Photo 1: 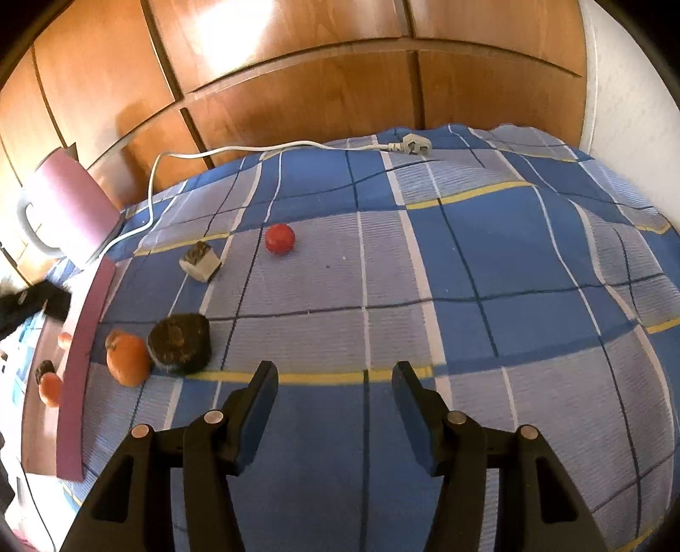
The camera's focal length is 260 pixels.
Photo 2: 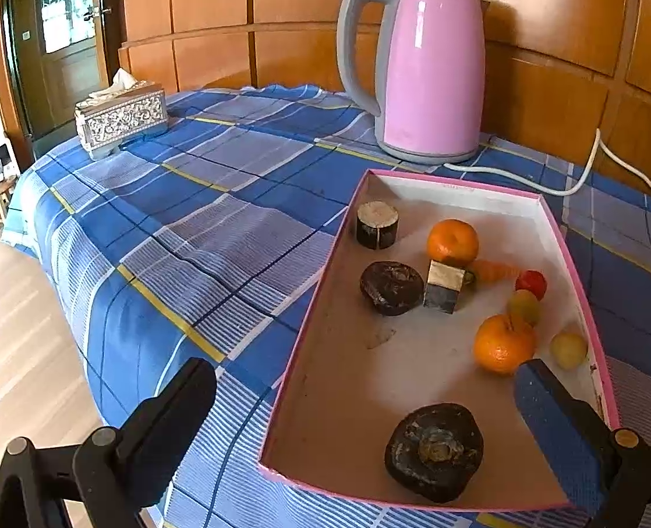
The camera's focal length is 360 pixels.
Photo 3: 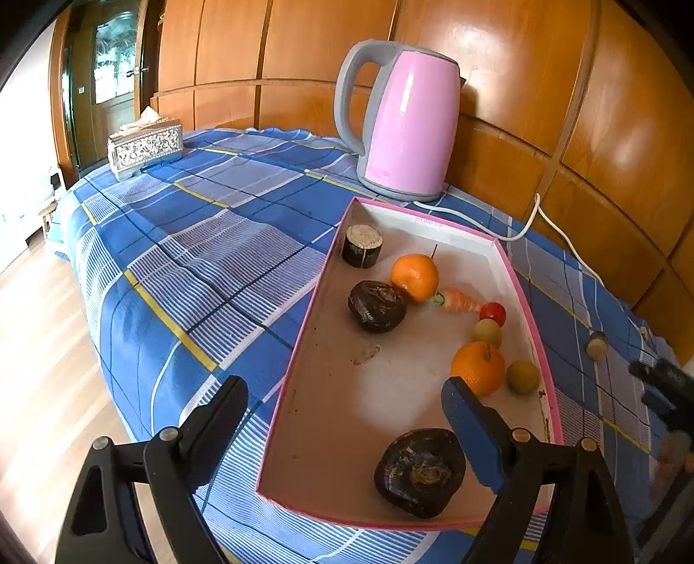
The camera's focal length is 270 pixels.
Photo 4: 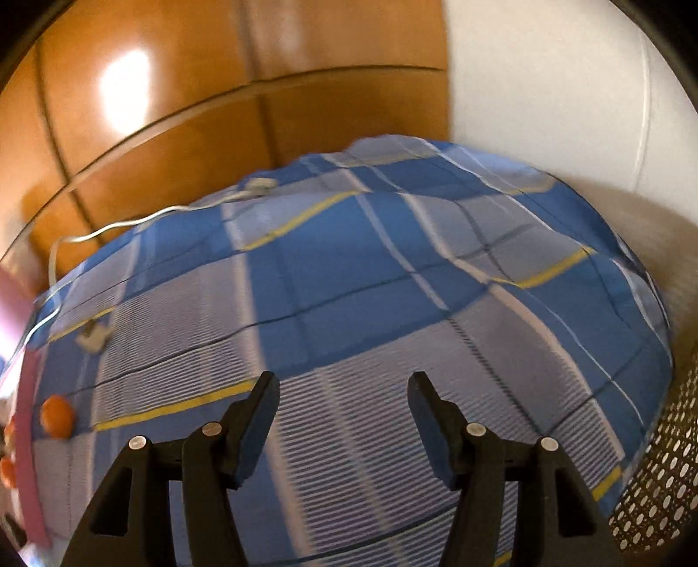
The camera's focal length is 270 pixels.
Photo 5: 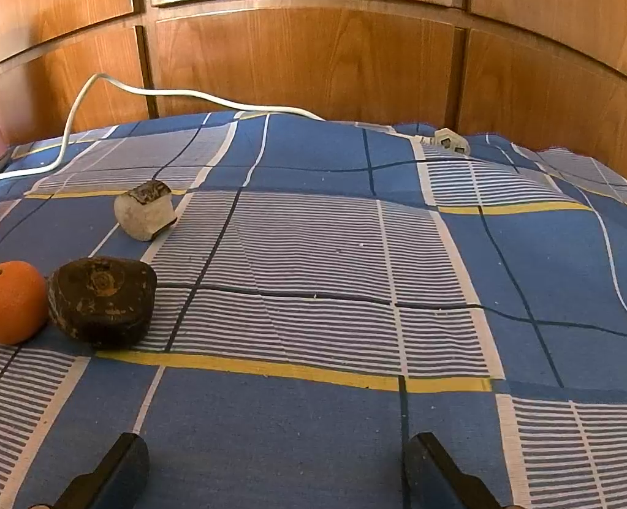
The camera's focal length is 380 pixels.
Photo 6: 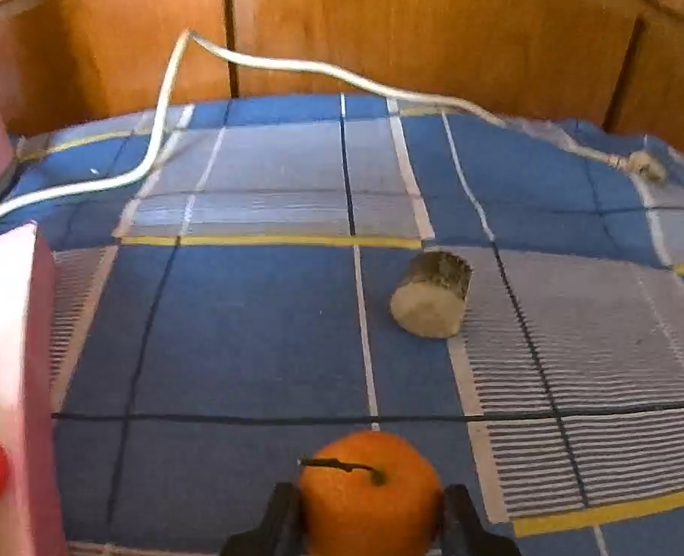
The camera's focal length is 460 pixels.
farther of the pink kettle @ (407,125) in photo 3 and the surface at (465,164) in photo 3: the surface at (465,164) in photo 3
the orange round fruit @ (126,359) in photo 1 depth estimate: 5.6 inches
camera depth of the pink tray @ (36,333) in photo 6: 6.4 inches
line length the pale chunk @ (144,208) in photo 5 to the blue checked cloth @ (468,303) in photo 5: 7.0 inches
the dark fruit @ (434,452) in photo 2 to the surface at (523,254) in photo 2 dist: 8.4 inches
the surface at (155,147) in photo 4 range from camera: 12.1 inches
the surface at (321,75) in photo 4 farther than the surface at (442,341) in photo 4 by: 6.6 inches
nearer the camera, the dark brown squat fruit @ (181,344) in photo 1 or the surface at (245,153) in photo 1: the dark brown squat fruit @ (181,344) in photo 1
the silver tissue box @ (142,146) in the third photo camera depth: 14.9 inches
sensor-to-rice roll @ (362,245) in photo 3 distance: 9.3 inches
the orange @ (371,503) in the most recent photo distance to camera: 4.0 inches
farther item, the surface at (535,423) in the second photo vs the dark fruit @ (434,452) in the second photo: the dark fruit @ (434,452) in the second photo
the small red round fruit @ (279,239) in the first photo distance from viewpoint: 8.1 inches
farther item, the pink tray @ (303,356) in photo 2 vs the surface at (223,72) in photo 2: the surface at (223,72) in photo 2
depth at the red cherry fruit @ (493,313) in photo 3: 8.2 inches
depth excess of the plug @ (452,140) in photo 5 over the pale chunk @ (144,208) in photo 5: 5.4 inches
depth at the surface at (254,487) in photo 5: 3.7 inches
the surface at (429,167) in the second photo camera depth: 16.6 inches
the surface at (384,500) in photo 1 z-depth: 3.7 inches
